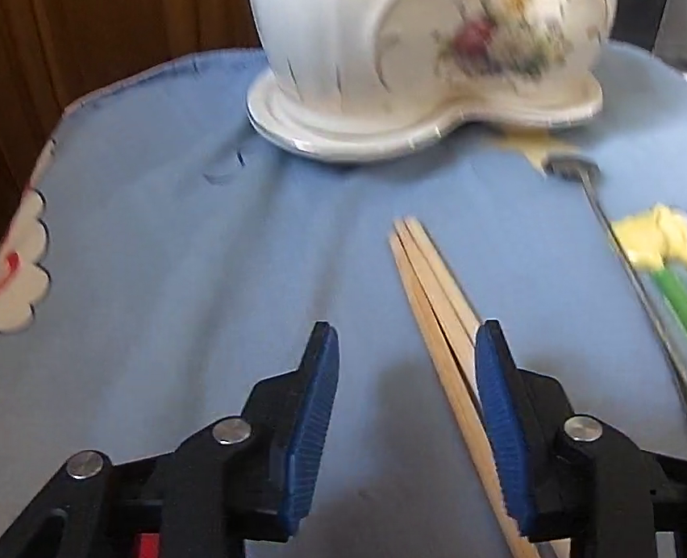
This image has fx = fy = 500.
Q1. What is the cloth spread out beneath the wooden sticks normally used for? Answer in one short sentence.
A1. It is normally used to cover and protect a table.

Q2. Find the distance between point [0, 418] and the camera. A rough figure will do.
A2. About 133 millimeters.

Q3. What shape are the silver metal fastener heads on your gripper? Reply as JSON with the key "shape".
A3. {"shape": "round"}

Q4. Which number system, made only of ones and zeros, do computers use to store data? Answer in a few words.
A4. The binary system

Q5. If you measured straight from the blue cartoon-print cloth located at [166, 253] to point [565, 237] with a ruler, what would you get? A rough figure will do.
A5. About 156 millimeters.

Q6. Estimate the distance from the camera to point [131, 194]. A rough figure will do.
A6. About 197 millimeters.

Q7. How far away from the viewer does the blue cartoon-print cloth located at [166, 253] sit? A rough figure will do.
A7. About 178 millimeters.

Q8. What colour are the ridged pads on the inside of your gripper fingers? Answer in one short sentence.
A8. The ridged pads are blue.

